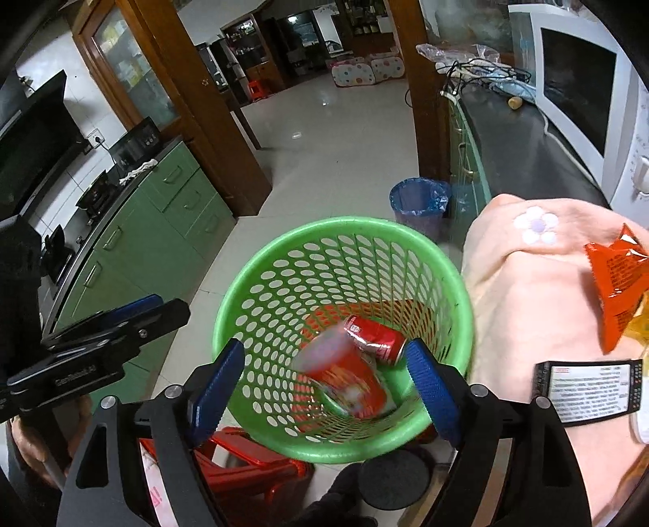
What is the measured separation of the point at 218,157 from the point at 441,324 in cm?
143.1

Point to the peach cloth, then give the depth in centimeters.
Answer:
(523,304), 14.8 centimeters

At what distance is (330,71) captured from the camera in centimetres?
407.6

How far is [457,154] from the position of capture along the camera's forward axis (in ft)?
1.886

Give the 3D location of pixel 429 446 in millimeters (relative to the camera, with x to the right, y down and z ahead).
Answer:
(358, 580, 647)

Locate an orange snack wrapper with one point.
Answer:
[617, 280]

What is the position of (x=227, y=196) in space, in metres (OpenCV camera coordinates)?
(-0.629, -0.518, 1.486)

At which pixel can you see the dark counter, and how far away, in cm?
[511,146], 25.6 cm

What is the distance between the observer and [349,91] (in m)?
2.821

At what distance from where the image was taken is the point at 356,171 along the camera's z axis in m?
1.583

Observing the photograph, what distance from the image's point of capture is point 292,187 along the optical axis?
1.685 meters

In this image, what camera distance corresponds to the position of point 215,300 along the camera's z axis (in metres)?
1.293

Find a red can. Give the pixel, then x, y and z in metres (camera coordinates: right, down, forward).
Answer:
(375, 339), at (0.081, 0.099, 0.378)

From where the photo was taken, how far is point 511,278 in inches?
6.56

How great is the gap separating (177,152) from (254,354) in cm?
129.7

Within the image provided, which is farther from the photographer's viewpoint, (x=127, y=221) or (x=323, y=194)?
(x=323, y=194)

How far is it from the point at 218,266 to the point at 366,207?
95.2 centimetres

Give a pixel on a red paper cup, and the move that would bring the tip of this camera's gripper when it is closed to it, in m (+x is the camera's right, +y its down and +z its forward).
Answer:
[349, 381], offset (0.030, 0.092, 0.154)

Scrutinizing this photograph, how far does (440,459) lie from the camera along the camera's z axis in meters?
0.604

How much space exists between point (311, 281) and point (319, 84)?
4.706m

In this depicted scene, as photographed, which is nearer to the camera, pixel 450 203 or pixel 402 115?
pixel 450 203

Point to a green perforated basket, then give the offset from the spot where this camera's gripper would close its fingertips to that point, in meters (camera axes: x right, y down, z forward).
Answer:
(260, 280), offset (-0.083, -0.031, 0.185)

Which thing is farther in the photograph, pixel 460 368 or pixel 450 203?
pixel 450 203
